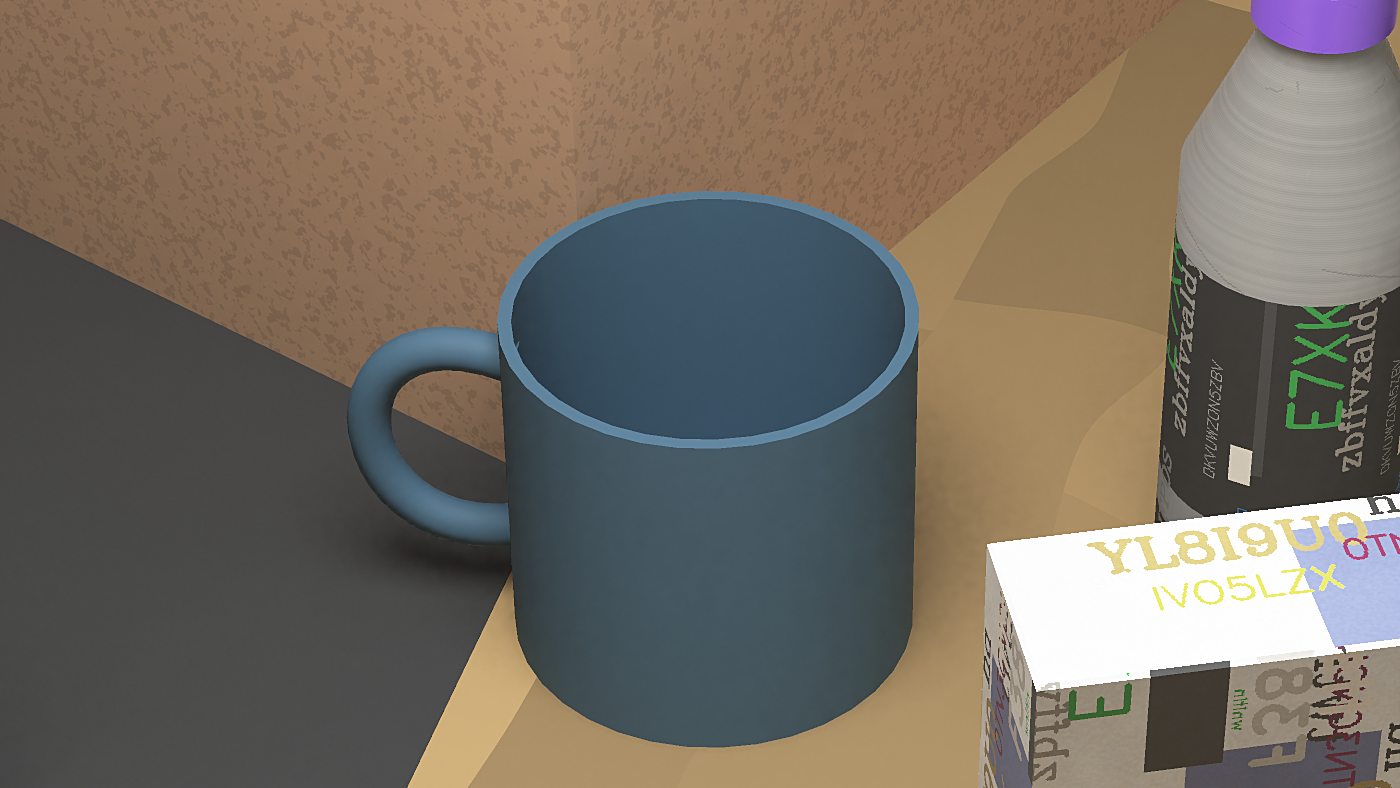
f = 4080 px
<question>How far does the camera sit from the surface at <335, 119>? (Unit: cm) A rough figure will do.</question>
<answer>The depth of the surface at <335, 119> is 95 cm.</answer>
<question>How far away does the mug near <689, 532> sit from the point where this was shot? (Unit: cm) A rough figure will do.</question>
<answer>From the lens, the mug near <689, 532> is about 86 cm away.</answer>
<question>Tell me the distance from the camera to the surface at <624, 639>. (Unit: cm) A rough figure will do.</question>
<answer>In camera coordinates, the surface at <624, 639> has a depth of 89 cm.</answer>
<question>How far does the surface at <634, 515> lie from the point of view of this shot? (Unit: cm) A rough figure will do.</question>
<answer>Looking through the camera, the surface at <634, 515> is about 86 cm away.</answer>
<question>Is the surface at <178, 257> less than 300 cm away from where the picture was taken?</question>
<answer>Yes.</answer>
